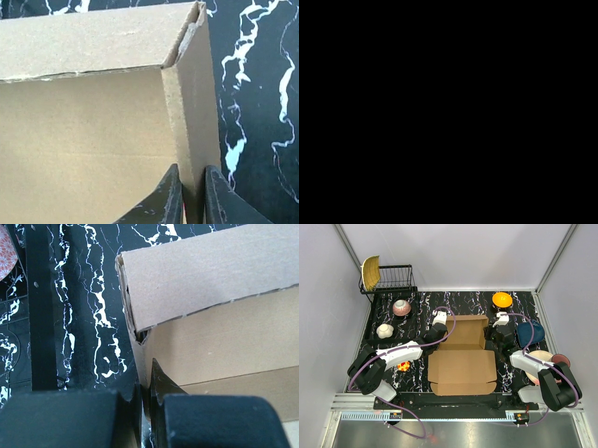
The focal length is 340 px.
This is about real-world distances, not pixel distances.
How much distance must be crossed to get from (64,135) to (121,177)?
0.043m

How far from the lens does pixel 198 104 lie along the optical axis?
0.133 m

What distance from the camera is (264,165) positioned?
246 millimetres

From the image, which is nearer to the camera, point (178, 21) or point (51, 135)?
point (178, 21)

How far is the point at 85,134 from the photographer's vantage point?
0.674 feet

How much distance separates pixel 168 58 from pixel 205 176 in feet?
0.163

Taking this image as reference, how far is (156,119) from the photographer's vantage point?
0.594ft

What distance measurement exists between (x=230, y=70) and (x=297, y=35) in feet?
0.210

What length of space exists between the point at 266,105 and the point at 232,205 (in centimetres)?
18.8

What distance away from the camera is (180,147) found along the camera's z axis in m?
0.119

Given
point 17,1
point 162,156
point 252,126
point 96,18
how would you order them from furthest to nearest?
point 17,1 > point 252,126 > point 162,156 > point 96,18

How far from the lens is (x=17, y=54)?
5.69 inches

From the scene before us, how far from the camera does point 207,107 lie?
5.86 inches

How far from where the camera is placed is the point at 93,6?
0.392 metres

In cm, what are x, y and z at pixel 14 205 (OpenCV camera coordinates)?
(-10.1, 7.1, 26.7)

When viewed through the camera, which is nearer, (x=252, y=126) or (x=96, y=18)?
(x=96, y=18)

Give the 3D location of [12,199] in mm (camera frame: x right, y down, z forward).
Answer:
(-101, 65, 264)

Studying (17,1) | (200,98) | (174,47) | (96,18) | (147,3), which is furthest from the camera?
(17,1)

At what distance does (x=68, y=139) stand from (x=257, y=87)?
0.514 feet

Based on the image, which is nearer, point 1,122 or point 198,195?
point 198,195

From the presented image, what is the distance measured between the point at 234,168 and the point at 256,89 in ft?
0.229

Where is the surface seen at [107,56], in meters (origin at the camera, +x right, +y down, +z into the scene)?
(-0.014, -0.019, 0.122)

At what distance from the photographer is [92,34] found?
0.146 meters
